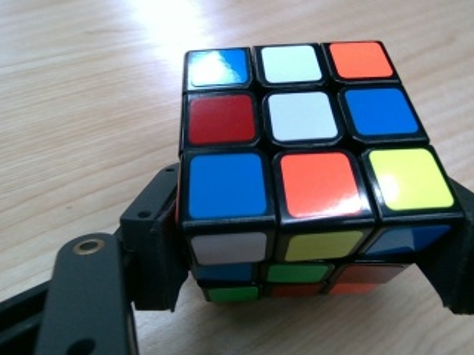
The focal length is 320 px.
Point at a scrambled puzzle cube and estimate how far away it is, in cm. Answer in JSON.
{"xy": [317, 198], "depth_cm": 6.1}
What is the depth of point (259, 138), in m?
0.067
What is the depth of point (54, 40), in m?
0.178
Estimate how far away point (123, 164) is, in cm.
13.6
